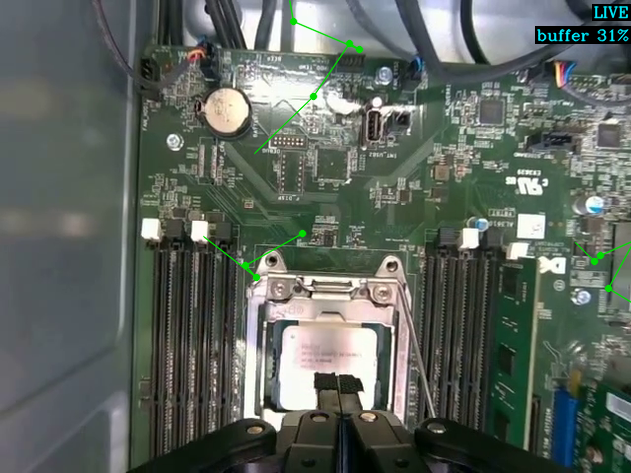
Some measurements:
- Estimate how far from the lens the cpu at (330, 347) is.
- roughly 17.7 centimeters
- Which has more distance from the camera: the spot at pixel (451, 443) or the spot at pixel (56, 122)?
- the spot at pixel (56, 122)
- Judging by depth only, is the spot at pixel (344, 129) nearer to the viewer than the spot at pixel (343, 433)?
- no
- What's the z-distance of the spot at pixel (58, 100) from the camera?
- roughly 12.4 centimeters
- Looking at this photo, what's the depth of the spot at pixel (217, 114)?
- roughly 17.5 centimeters
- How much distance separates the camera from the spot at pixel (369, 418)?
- roughly 11.7 centimeters
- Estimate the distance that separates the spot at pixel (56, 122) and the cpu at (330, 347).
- roughly 13.6 centimeters
